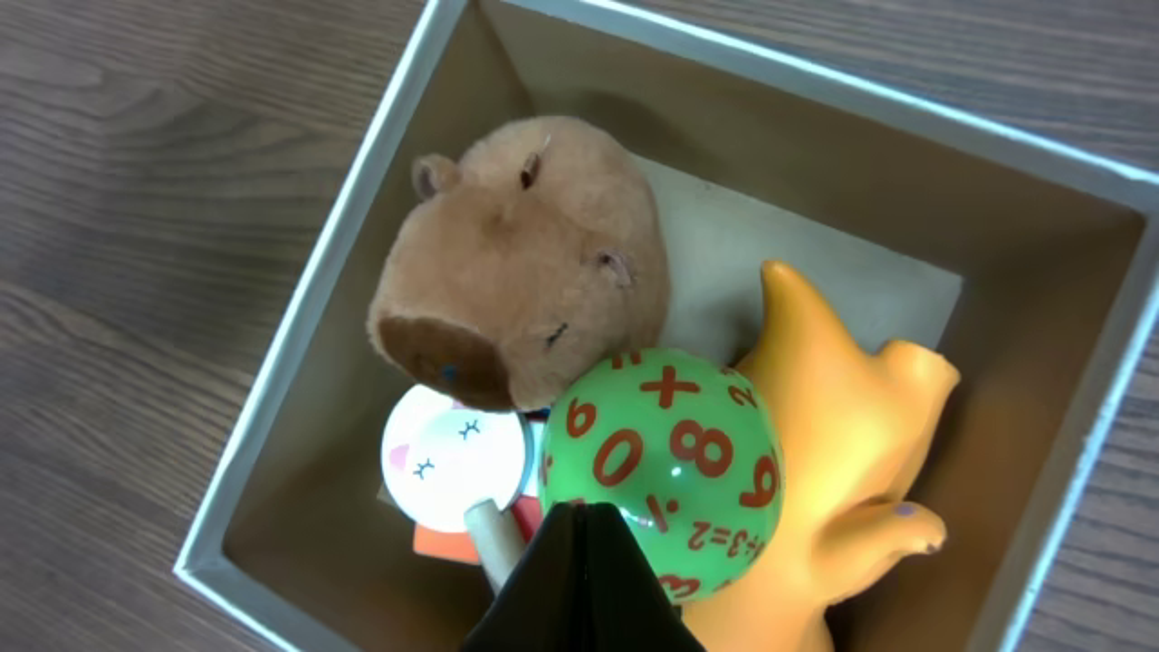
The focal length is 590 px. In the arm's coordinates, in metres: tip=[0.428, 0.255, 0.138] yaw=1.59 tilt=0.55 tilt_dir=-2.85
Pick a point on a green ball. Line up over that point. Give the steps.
Green ball: at (661, 446)
Spot straight below the gripper: (600, 497)
Offset right in the picture ≈ 0.013 m
Offset up in the picture ≈ 0.012 m
Picture right, in the arm's axes = (cos(yaw), sin(yaw)) = (cos(1.59), sin(1.59)) = (-0.019, 1.000)
Picture up, in the arm's axes = (-sin(yaw), cos(yaw)) = (-1.000, -0.019)
Move = offset right · picture right + offset up · picture up = 0.013 · (-0.019, 1.000) + 0.012 · (-1.000, -0.019) = (-0.012, 0.013) m
Target = tip + move = (0.428, 0.255) + (-0.012, 0.013) = (0.416, 0.268) m
Distance to move = √((-0.012)² + 0.013²) = 0.018 m
Lined up before the move (within 0.02 m)? 0.018 < 0.02, so yes
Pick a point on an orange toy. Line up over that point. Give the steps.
Orange toy: at (855, 404)
Spot straight below the gripper: (600, 497)
Offset right in the picture ≈ 0.066 m
Offset up in the picture ≈ 0.020 m
Picture right, in the arm's axes = (cos(yaw), sin(yaw)) = (cos(1.59), sin(1.59)) = (-0.019, 1.000)
Picture up, in the arm's axes = (-sin(yaw), cos(yaw)) = (-1.000, -0.019)
Move = offset right · picture right + offset up · picture up = 0.066 · (-0.019, 1.000) + 0.020 · (-1.000, -0.019) = (-0.021, 0.066) m
Target = tip + move = (0.428, 0.255) + (-0.021, 0.066) = (0.407, 0.321) m
Distance to move = √((-0.021)² + 0.066²) = 0.069 m
Lined up before the move (within 0.02 m)? 0.069 ≥ 0.02, so no
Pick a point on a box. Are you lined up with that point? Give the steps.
Box: at (967, 232)
Spot straight below the gripper: (600, 497)
Offset right in the picture ≈ 0.106 m
Offset up in the picture ≈ 0.073 m
Picture right, in the arm's axes = (cos(yaw), sin(yaw)) = (cos(1.59), sin(1.59)) = (-0.019, 1.000)
Picture up, in the arm's axes = (-sin(yaw), cos(yaw)) = (-1.000, -0.019)
Move = offset right · picture right + offset up · picture up = 0.106 · (-0.019, 1.000) + 0.073 · (-1.000, -0.019) = (-0.075, 0.105) m
Target = tip + move = (0.428, 0.255) + (-0.075, 0.105) = (0.353, 0.360) m
Distance to move = √((-0.075)² + 0.105²) = 0.129 m
Lined up (within 0.02 m)? 0.129 ≥ 0.02, so no
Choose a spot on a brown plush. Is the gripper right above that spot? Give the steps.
Brown plush: at (520, 292)
Spot straight below the gripper: (600, 497)
Offset right in the picture ≈ -0.021 m
Offset up in the picture ≈ 0.047 m
Picture right, in the arm's axes = (cos(yaw), sin(yaw)) = (cos(1.59), sin(1.59)) = (-0.019, 1.000)
Picture up, in the arm's axes = (-sin(yaw), cos(yaw)) = (-1.000, -0.019)
Move = offset right · picture right + offset up · picture up = -0.021 · (-0.019, 1.000) + 0.047 · (-1.000, -0.019) = (-0.047, -0.022) m
Target = tip + move = (0.428, 0.255) + (-0.047, -0.022) = (0.381, 0.233) m
Distance to move = √((-0.047)² + (-0.022)²) = 0.052 m
Lined up (within 0.02 m)? 0.052 ≥ 0.02, so no
